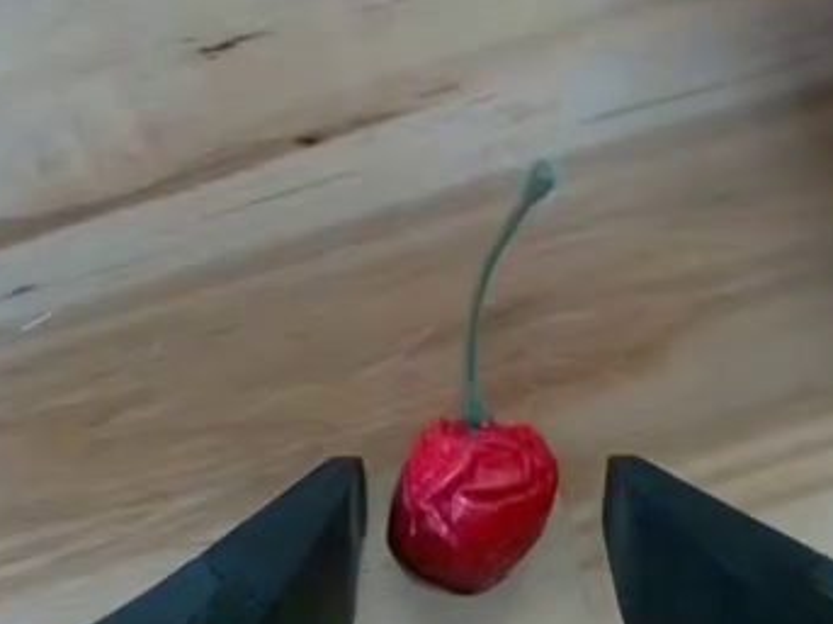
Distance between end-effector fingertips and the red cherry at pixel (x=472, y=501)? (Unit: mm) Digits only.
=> 12
